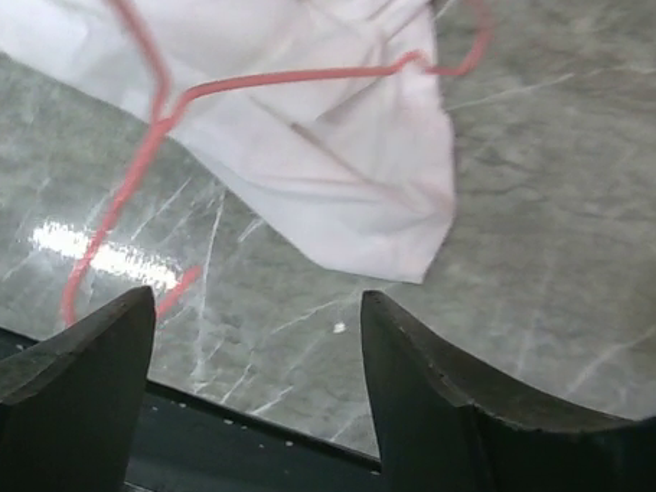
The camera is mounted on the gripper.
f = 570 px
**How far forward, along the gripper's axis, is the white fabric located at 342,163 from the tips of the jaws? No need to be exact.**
Around 170 mm.

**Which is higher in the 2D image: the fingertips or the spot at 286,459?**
The fingertips.

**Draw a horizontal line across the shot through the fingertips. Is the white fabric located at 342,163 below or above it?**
Above.

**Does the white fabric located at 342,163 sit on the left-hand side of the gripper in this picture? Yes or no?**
No.

